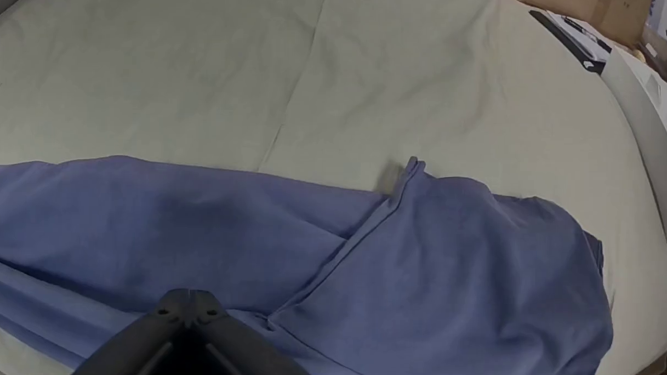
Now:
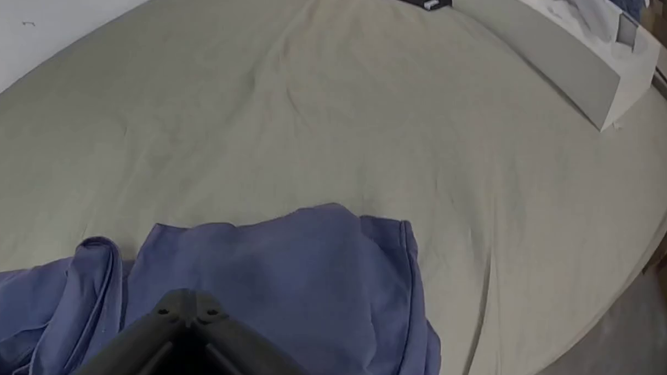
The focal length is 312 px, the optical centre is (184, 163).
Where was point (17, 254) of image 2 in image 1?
[146, 136]
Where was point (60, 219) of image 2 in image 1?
[225, 108]
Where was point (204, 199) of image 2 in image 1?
[436, 149]
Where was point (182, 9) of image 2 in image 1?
out of view
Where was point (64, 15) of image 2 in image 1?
out of view
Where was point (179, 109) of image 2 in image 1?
[381, 40]
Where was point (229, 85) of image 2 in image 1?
[434, 40]
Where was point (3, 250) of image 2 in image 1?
[116, 126]
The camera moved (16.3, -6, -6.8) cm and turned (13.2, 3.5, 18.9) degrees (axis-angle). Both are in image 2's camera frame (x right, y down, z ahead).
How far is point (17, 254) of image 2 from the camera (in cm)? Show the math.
In image 1: (146, 136)
Lens distortion: too large to triangulate
Depth ≈ 34.6 cm
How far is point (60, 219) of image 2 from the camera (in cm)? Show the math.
In image 1: (225, 108)
Lens distortion: too large to triangulate
Depth ≈ 35.3 cm
